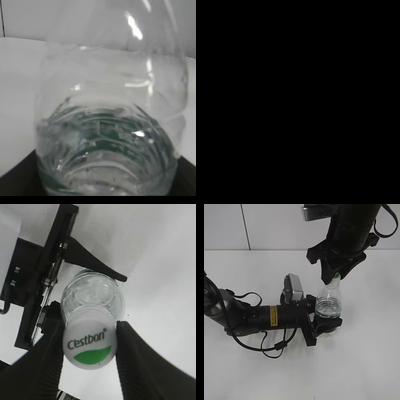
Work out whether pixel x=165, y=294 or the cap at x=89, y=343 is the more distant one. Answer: pixel x=165, y=294
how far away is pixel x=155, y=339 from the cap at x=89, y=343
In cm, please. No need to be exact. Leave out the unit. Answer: 23
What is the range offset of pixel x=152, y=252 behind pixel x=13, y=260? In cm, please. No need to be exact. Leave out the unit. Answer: 10
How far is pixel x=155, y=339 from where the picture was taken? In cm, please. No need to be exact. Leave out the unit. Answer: 32
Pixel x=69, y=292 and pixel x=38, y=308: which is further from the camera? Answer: pixel x=38, y=308
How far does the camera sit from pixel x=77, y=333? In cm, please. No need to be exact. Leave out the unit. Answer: 12
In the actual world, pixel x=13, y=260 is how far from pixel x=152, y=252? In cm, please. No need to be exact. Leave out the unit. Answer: 19
